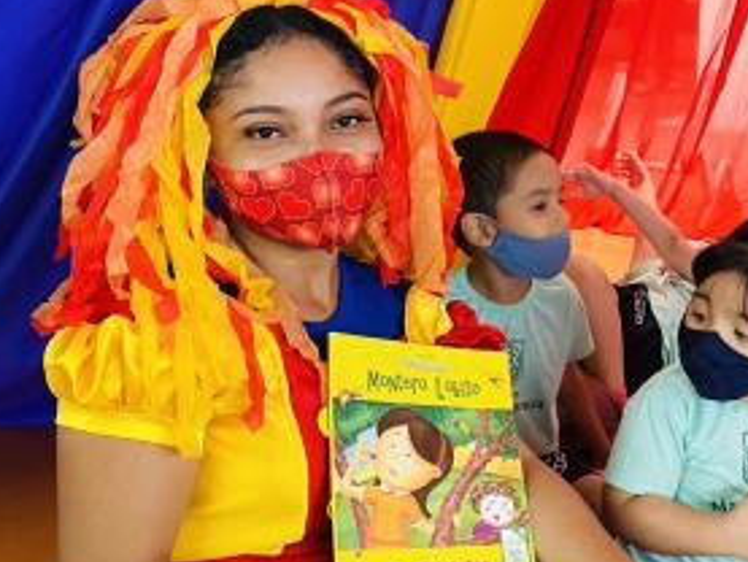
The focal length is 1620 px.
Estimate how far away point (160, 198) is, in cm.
127.8
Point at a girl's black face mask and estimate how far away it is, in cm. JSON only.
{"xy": [727, 366], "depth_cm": 162.2}
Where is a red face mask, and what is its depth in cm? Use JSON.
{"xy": [303, 198], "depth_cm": 133.6}
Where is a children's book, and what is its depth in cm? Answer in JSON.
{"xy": [428, 484], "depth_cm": 140.0}
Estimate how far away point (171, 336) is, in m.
1.25
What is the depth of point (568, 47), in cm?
237.3
